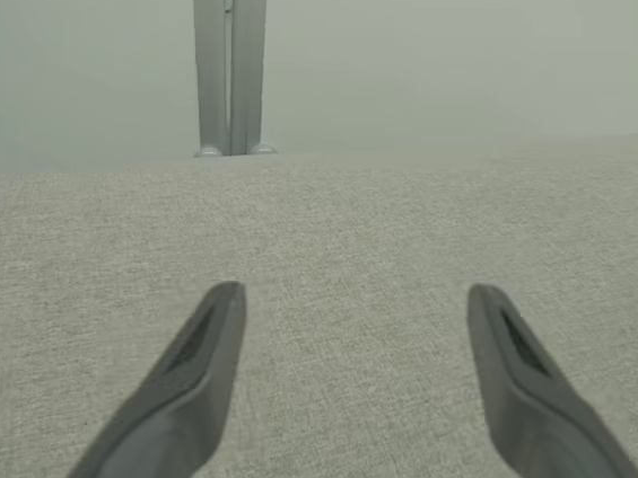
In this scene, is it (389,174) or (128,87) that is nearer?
(389,174)

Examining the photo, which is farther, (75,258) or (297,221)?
(297,221)

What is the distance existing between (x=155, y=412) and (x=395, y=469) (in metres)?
0.128

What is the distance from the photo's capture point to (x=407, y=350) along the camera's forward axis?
226mm

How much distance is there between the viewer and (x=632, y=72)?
33.03 inches

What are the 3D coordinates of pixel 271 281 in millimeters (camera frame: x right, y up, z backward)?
(-22, -20, -257)

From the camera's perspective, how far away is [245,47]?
2.081 ft

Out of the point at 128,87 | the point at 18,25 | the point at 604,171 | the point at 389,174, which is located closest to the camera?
the point at 389,174

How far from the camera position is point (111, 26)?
0.578 m

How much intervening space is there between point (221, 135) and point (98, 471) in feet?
2.114

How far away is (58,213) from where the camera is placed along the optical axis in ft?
0.973

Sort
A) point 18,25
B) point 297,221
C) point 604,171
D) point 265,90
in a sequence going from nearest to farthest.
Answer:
point 297,221, point 604,171, point 18,25, point 265,90

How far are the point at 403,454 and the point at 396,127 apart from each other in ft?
2.030

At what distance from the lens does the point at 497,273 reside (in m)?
0.277

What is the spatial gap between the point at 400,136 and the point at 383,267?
52.0 cm

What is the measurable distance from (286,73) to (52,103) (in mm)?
260

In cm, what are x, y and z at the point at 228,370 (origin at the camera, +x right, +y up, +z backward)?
(-1.4, -2.1, -8.8)

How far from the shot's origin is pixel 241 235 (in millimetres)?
287

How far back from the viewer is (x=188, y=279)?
0.831 ft

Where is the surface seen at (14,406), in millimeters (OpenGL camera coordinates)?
(-105, -58, -187)

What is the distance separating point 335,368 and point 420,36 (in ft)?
1.902

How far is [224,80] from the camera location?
0.647 meters

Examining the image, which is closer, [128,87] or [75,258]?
[75,258]
